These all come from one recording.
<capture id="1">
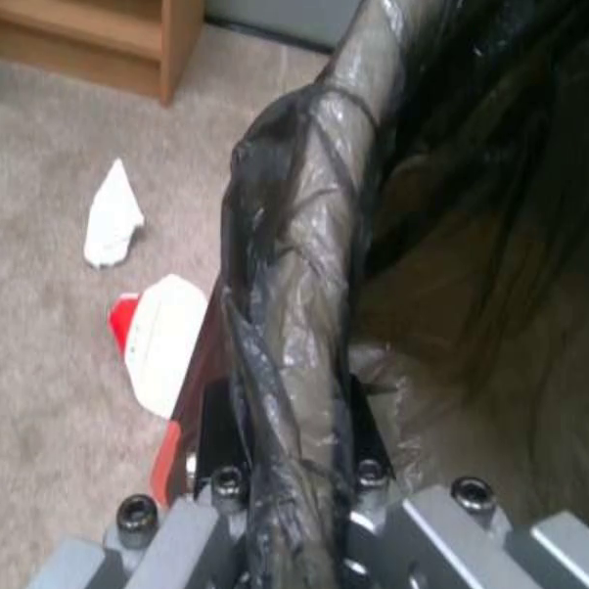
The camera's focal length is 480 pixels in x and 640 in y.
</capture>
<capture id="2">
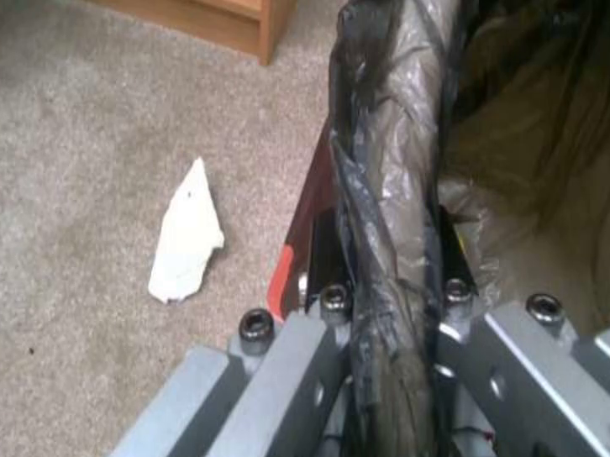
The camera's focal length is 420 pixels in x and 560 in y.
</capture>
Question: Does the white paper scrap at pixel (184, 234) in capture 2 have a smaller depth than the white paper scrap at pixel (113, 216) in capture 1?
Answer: Yes.

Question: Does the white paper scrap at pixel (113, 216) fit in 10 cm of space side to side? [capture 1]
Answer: Yes.

